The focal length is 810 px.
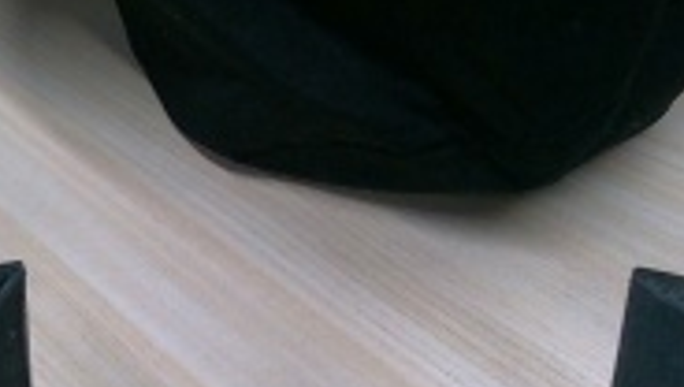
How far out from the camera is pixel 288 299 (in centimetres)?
16.4

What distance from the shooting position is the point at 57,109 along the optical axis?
0.206 metres

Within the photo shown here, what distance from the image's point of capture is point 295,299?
164mm

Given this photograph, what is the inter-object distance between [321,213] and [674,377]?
101 mm

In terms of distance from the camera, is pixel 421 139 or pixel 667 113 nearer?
pixel 421 139

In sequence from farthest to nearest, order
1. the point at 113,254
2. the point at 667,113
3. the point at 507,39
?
1. the point at 667,113
2. the point at 113,254
3. the point at 507,39

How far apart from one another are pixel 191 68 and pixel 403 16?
0.059 metres

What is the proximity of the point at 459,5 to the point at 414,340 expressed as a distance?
2.45 inches

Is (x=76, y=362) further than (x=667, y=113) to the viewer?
No

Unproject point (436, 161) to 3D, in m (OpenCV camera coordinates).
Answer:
(0.019, -0.006, 0.173)

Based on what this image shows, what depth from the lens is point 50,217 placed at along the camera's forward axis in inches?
7.00

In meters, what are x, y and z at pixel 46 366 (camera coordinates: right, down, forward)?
(-0.058, 0.034, 0.150)

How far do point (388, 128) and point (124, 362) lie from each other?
0.228 ft

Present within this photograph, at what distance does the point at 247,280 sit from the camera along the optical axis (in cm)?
16.7

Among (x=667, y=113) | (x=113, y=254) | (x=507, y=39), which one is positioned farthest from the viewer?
(x=667, y=113)

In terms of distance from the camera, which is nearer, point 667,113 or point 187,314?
point 187,314

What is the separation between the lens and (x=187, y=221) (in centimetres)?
17.8

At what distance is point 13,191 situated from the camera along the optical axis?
184 millimetres

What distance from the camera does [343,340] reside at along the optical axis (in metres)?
0.157

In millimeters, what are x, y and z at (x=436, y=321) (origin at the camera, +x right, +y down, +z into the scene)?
(18, 25, 161)

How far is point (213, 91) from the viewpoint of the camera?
0.598 feet

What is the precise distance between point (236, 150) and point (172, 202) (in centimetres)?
1.9

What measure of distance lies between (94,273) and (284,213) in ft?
0.144
